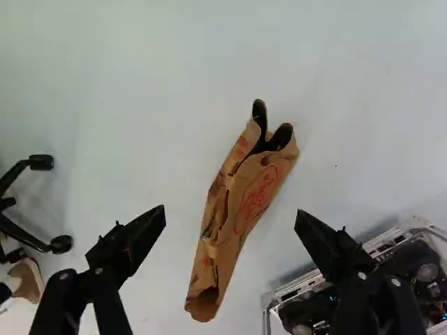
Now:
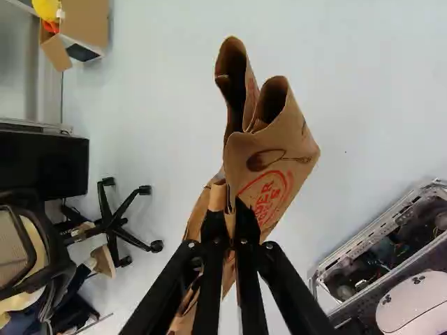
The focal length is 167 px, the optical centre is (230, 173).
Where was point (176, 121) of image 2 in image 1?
[101, 60]
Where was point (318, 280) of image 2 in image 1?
[272, 310]
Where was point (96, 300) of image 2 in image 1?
out of view
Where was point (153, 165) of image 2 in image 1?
[57, 124]
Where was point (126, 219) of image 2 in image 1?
[12, 200]
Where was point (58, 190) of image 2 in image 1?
out of view
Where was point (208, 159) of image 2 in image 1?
[150, 135]
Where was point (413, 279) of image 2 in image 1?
out of view
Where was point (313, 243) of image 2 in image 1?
[271, 264]
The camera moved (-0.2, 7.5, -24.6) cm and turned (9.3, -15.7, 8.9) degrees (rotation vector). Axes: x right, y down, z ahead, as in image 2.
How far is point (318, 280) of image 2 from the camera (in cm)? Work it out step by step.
Match in image 1: (272, 310)
Lens distortion: small
With the camera's turn undone = (272, 310) rotated by (-9.3, 15.7, -8.9) degrees = (372, 375)
Shift in y = 375 - 280 = 95 px
Pixels from centre = 375 - 173 = 202 px
Depth = (focal length * move down - pixels from centre * move ahead) / shift = (167 * 7.5 - 202 * (-24.6)) / 95 = (1252.5 - (-4969.2)) / 95 = 6221.7 / 95 = 65.5 cm
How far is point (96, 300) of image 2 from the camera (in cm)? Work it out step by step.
Match in image 1: out of view, so can't triangulate
Estimated depth: about 155.0 cm
